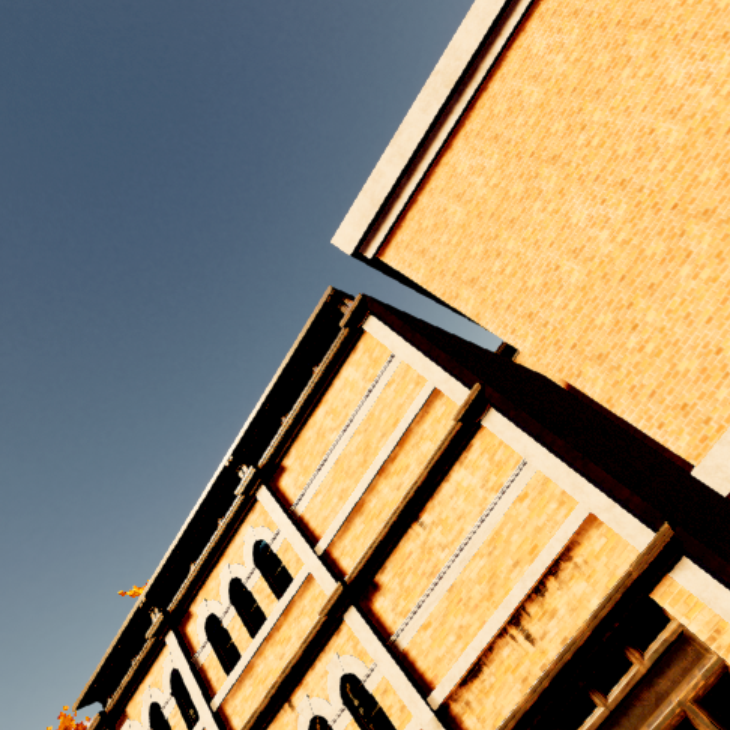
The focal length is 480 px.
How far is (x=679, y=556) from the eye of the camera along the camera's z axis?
589 centimetres

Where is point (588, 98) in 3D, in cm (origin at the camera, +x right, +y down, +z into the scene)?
(351, -421, 726)

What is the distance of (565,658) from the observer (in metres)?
6.42

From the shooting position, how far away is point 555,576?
6.75 m

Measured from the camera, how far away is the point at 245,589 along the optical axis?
10.0 m

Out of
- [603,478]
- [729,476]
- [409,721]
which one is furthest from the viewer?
[409,721]

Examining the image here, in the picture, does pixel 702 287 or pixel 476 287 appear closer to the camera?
pixel 702 287

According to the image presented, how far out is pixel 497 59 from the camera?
820cm

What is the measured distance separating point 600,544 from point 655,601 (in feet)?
2.70

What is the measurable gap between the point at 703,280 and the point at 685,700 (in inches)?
198

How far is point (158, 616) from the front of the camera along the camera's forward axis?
34.7ft

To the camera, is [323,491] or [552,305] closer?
[552,305]

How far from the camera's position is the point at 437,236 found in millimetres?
8443

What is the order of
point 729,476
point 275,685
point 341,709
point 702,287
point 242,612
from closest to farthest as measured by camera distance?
point 729,476 → point 702,287 → point 341,709 → point 275,685 → point 242,612

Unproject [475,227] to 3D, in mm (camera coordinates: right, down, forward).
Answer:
(1890, -2371, 8060)

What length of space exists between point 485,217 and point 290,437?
5.51 meters

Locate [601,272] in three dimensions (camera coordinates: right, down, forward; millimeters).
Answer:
(3416, -1355, 6877)

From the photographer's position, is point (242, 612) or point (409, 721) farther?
point (242, 612)

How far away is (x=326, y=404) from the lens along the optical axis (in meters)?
9.29

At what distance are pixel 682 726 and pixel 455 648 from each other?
274 cm

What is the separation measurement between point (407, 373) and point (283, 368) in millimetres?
2599

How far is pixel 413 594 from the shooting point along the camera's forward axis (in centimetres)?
784

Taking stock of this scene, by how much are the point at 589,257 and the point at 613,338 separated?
4.11ft
